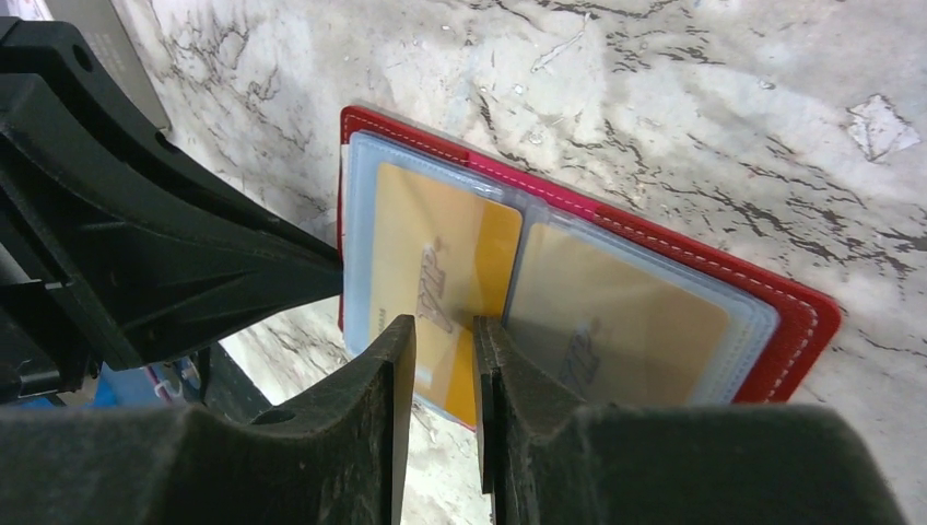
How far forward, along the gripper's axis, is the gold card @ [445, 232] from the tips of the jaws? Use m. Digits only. 0.023
